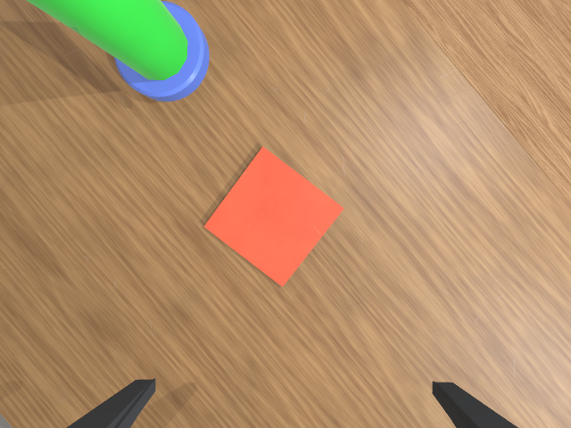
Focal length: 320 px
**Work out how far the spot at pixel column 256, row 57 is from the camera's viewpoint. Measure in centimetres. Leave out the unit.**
32.2

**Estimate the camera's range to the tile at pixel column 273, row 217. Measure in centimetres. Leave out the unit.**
32.7

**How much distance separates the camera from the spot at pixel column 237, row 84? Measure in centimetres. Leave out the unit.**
32.6

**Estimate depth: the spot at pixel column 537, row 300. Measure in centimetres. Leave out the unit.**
32.2

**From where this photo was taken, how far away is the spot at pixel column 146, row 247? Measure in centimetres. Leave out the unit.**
34.5

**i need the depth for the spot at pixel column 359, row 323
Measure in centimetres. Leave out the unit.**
33.6

